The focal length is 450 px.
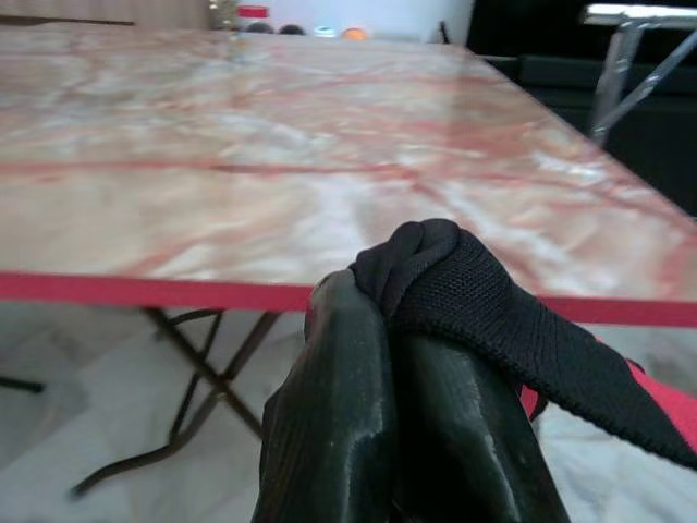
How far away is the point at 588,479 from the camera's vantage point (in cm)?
99.4

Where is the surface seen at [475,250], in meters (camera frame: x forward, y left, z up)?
(0.079, -0.022, 0.002)

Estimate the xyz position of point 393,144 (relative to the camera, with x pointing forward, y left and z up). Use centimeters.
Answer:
(36.7, -3.5, 9.7)

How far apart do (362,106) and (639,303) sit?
33.0 cm

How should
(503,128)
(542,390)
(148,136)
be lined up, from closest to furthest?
1. (542,390)
2. (148,136)
3. (503,128)

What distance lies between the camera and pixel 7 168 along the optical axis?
0.27 m

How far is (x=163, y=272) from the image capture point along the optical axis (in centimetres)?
20.0

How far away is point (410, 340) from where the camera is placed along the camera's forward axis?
68mm

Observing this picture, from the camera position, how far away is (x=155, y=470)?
88.7 centimetres

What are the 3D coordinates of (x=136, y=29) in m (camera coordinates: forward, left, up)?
(0.737, 0.361, 0.390)

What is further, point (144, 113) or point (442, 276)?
point (144, 113)

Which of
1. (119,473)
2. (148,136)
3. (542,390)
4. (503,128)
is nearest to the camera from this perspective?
(542,390)

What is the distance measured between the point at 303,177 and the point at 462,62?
60.9 cm

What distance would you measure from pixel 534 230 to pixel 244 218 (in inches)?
6.62

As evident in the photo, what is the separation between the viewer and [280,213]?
0.825 ft

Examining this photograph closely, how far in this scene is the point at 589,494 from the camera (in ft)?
3.15

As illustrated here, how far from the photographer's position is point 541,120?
487mm

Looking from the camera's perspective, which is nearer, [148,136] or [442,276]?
[442,276]

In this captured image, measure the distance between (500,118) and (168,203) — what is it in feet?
1.20

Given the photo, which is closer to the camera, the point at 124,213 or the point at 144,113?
the point at 124,213

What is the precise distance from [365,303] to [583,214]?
10.36 inches

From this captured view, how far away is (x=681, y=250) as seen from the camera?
26.1cm

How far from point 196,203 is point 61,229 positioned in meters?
0.07
